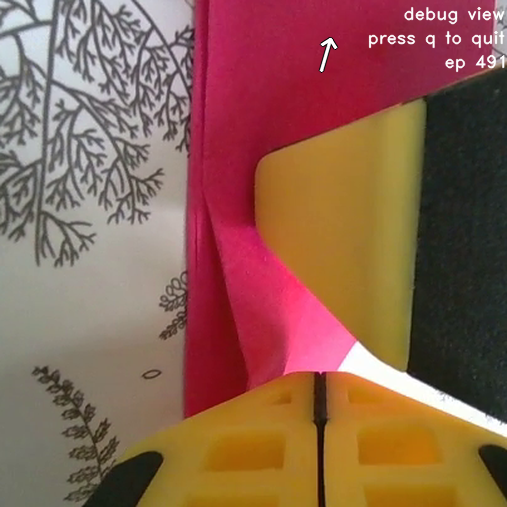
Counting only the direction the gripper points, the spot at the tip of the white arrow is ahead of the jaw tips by 1.4 in.
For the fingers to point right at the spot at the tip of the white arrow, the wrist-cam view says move up.
